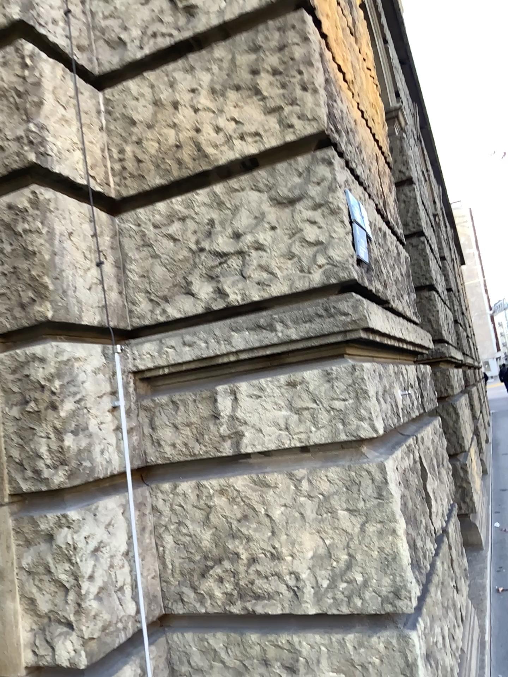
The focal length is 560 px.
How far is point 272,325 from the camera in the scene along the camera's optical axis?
6.08 feet

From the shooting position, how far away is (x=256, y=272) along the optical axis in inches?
75.7

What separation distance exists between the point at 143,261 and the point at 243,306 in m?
0.45

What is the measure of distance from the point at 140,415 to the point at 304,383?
635 millimetres

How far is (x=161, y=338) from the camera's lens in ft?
6.64

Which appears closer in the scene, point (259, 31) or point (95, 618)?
point (95, 618)

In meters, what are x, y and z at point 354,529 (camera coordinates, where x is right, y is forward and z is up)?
(0.31, 1.73, -0.61)

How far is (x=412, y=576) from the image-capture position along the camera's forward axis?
2074mm

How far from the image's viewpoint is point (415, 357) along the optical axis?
2.74m

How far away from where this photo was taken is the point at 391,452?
199cm

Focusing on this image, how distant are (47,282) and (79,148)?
0.57m

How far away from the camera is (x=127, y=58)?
2172mm

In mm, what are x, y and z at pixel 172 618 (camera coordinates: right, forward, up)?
(-285, 1989, -1016)

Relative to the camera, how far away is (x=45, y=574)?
1.68 metres

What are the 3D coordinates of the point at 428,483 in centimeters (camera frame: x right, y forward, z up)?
(74, 238, -64)

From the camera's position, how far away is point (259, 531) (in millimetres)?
1852

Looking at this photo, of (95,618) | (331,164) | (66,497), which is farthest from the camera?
(331,164)

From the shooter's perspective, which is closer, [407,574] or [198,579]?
[407,574]

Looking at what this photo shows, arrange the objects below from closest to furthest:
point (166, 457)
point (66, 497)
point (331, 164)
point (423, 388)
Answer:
point (66, 497)
point (331, 164)
point (166, 457)
point (423, 388)

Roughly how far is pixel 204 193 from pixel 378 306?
75cm

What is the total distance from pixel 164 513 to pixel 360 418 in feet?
2.53

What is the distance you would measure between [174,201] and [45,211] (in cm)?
47

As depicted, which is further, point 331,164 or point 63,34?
point 63,34
